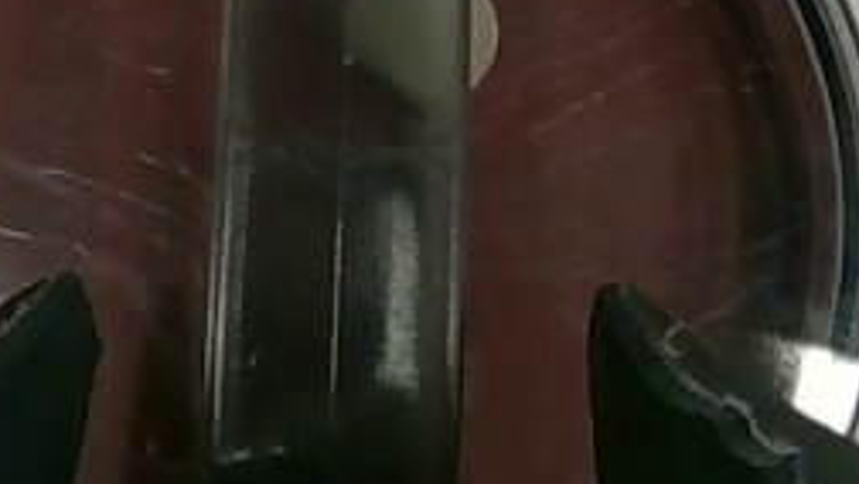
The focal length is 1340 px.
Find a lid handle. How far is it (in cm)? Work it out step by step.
Location: (342, 110)
Opposite edges: (216, 206), (461, 216)
Size in pixels = sqrt((461 - 216)**2 + (216 - 206)**2) = 245 px
Real size ~ 2.3 cm
Depth = focal length * real size / size in pixels = 1340 * 2.3 / 245 = 12.6 cm
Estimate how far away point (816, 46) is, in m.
0.171
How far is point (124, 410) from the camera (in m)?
0.157
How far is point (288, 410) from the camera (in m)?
0.123
